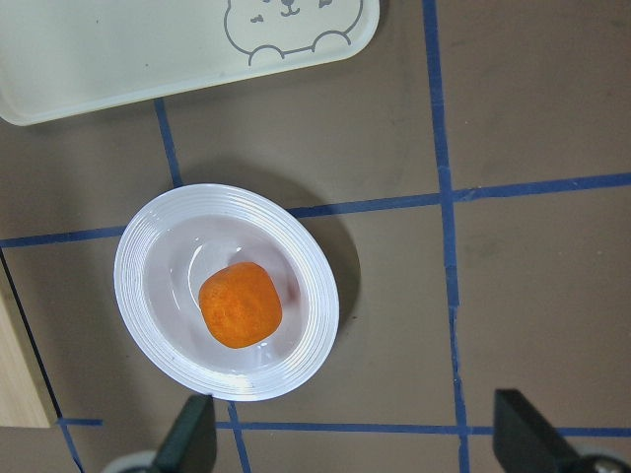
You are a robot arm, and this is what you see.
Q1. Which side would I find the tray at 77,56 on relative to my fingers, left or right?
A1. Left.

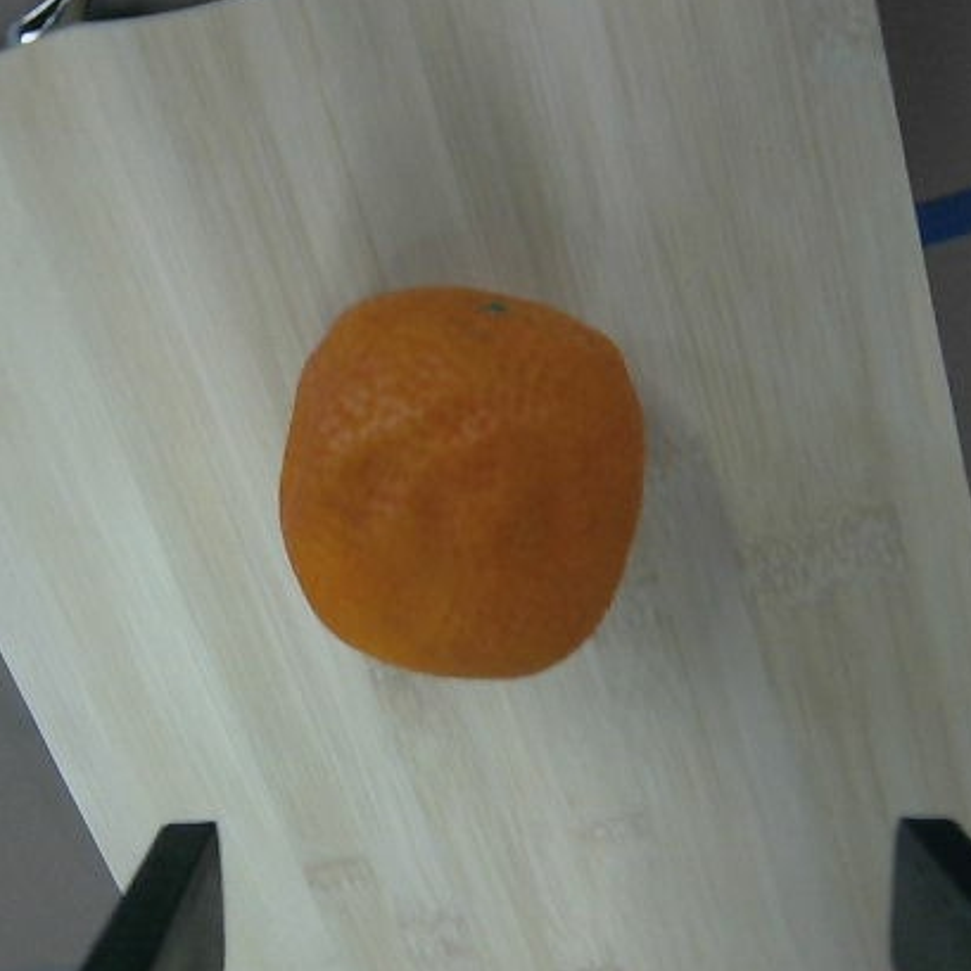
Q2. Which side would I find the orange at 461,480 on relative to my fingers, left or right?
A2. Left.

